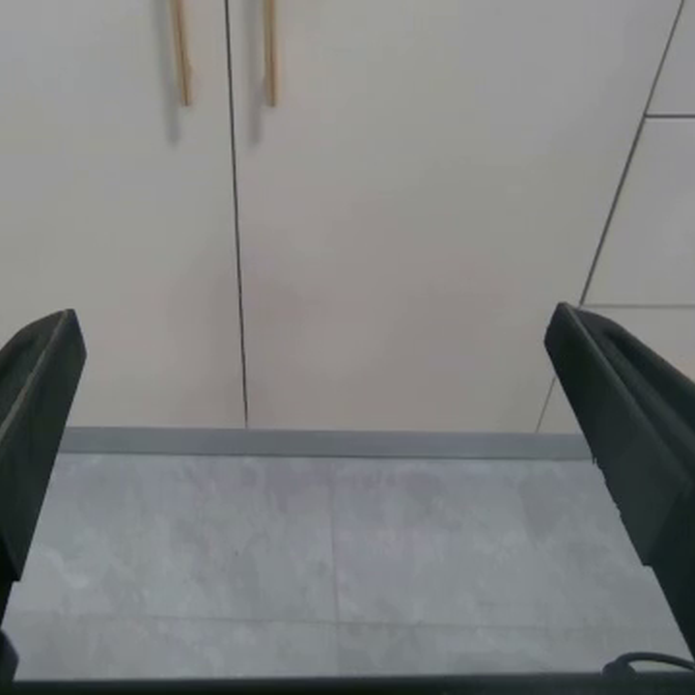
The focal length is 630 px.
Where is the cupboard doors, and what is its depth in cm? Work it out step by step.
Pixel: (431, 194)
Edges: (238, 216), (605, 216)
Apparent size = 605 - 238 = 367 px
Actual size ≈ 41.7 cm
Distance from the camera = focal length · actual size / apparent size = 630 · 41.7 / 367 = 71.6 cm
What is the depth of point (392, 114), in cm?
63.5
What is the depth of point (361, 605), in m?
0.858
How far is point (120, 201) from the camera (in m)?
0.692
